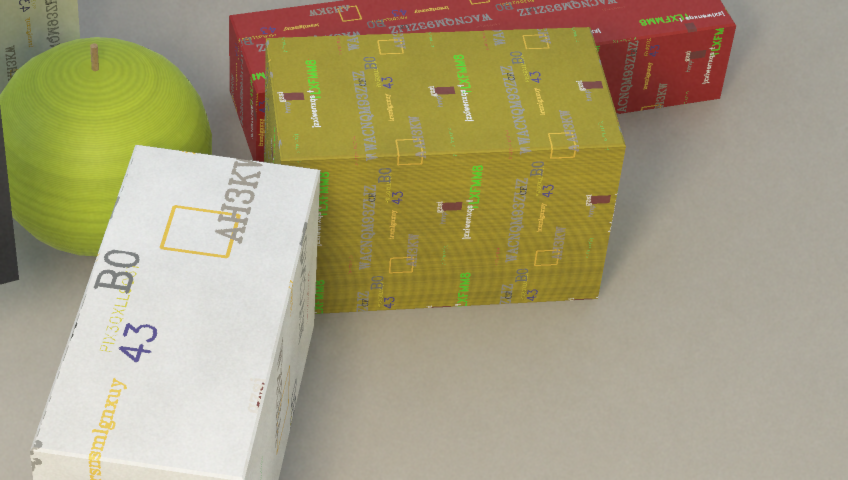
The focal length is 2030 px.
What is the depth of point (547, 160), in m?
0.678
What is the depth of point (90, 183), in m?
0.682
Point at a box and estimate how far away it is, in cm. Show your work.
Position in the image: (450, 164)
Endpoints: (320, 174), (622, 164)
Apparent size = √((622 - 320)² + (174 - 164)²) = 302 px
Physical size ≈ 10.2 cm
Depth = focal length × physical size / apparent size = 2030 × 10.2 / 302 = 68.6 cm
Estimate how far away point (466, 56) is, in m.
0.704
